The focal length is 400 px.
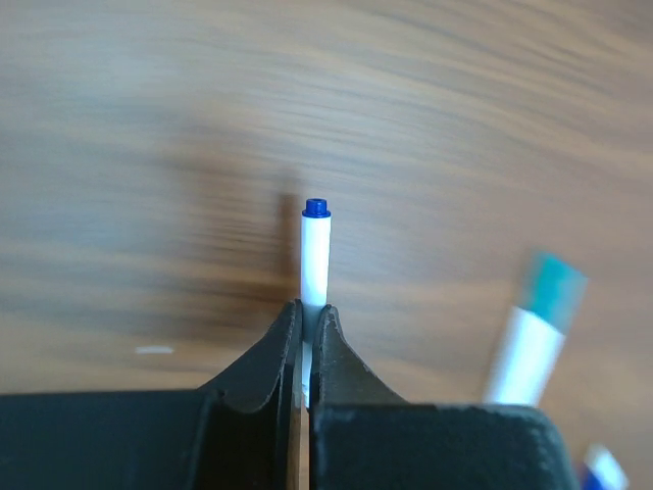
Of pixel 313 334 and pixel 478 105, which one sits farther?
pixel 478 105

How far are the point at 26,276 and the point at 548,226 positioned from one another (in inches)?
8.98

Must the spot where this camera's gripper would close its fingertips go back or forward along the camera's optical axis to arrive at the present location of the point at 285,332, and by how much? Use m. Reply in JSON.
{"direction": "back", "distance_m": 0.037}

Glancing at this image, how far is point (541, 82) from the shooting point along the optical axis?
178mm

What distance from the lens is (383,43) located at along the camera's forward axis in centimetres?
15.3

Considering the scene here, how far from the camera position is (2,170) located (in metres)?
0.129

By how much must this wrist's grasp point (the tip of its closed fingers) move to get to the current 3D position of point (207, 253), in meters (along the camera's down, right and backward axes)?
(-0.022, -0.041, -0.007)

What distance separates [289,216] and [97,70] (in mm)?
82

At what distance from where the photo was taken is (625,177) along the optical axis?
0.682 feet

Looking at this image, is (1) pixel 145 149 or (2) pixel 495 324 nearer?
(1) pixel 145 149

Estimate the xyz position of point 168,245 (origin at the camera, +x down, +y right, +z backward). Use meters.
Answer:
(-0.001, -0.062, -0.151)

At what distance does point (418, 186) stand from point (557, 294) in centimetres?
10.9

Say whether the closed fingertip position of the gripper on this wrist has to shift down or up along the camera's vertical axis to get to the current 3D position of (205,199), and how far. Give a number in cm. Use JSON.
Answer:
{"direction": "up", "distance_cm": 4.3}

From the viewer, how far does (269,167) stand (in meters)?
0.154

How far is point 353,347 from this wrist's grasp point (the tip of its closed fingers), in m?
0.048

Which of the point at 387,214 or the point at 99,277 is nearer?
the point at 99,277

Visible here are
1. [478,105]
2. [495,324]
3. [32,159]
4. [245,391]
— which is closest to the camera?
[245,391]

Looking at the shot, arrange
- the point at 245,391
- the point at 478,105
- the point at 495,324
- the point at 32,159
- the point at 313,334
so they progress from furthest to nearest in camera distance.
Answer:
the point at 495,324, the point at 478,105, the point at 32,159, the point at 313,334, the point at 245,391

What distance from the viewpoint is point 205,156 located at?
0.479 ft

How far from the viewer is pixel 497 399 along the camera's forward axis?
0.736ft

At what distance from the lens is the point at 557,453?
0.031 metres

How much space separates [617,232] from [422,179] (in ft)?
0.417

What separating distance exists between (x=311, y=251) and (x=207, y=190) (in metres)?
0.049

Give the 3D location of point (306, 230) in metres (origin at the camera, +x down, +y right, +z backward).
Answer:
(-0.006, -0.009, -0.131)

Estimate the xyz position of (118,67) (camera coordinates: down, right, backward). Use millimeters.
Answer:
(-60, -71, -131)

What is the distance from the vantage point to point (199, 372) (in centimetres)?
16.8

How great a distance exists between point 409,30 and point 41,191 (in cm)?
14.7
